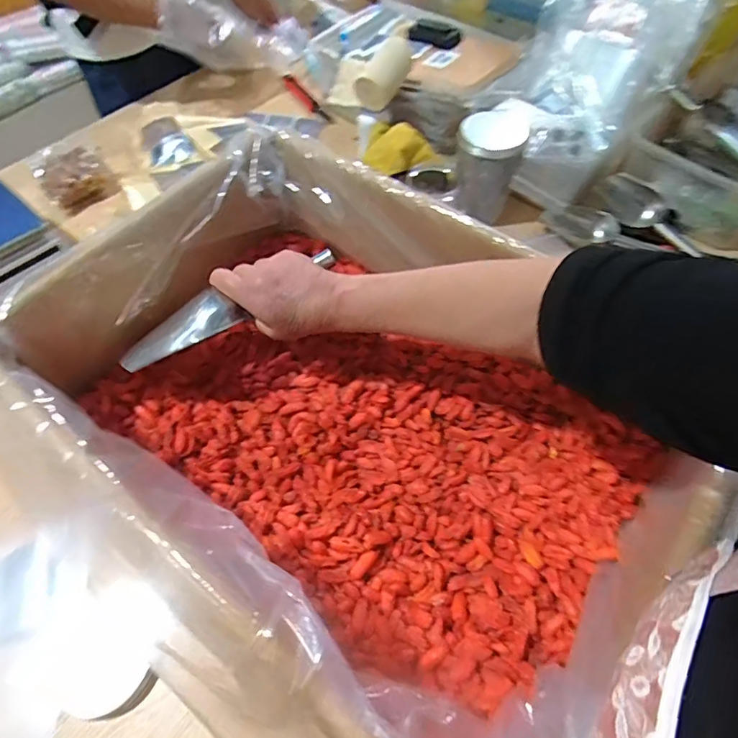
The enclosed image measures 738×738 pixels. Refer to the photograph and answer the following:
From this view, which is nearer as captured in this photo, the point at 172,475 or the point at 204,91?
the point at 172,475

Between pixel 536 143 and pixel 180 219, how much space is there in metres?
0.52

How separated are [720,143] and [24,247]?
42.03 inches

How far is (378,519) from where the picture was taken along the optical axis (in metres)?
0.44

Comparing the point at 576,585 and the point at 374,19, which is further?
the point at 374,19

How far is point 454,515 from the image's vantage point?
0.45 metres

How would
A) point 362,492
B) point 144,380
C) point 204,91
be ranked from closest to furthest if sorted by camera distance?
point 362,492, point 144,380, point 204,91

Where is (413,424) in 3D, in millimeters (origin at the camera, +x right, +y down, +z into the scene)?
(45, 57, 493)

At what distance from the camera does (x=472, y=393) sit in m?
0.50

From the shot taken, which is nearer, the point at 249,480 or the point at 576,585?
the point at 576,585

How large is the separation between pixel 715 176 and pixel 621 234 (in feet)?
0.51

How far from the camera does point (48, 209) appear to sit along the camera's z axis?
84.3 centimetres

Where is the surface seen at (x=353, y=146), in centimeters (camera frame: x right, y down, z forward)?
(-3.2, -45.7, 99.0)

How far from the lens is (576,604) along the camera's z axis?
0.36m

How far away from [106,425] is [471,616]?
38.2cm

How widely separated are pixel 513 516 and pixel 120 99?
1.25m

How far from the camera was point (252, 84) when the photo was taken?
1067mm

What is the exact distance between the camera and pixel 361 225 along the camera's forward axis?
51.9cm

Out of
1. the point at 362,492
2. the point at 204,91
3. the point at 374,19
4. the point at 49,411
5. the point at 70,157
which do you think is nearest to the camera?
the point at 49,411

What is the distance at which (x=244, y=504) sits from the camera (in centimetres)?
44.0

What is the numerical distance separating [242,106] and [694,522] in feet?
3.87

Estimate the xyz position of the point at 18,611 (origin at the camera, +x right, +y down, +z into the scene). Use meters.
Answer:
(-0.363, 0.251, 0.499)

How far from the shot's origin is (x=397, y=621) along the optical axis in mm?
390
